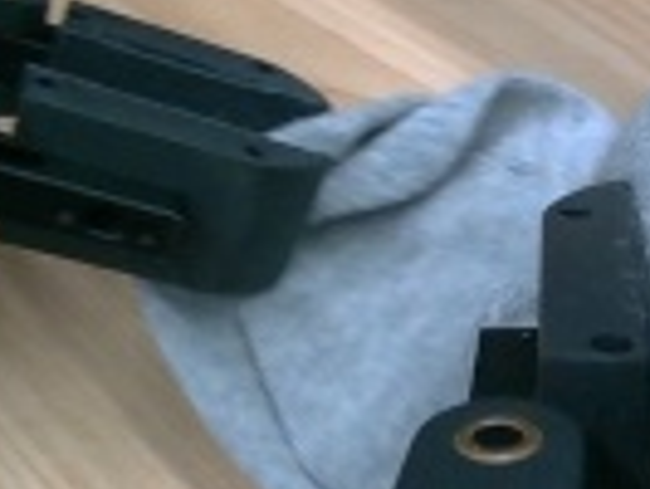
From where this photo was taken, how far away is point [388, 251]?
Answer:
6.8 inches
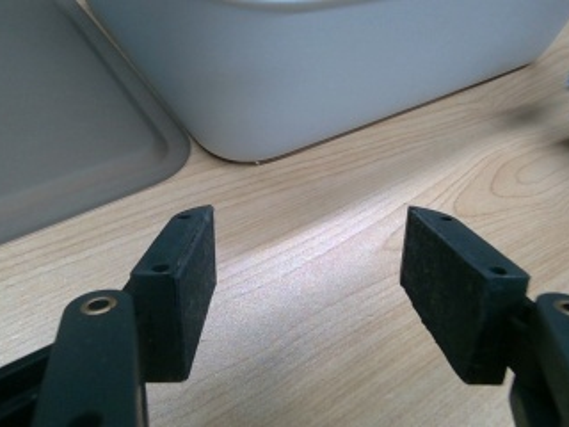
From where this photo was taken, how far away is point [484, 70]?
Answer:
10.0 inches
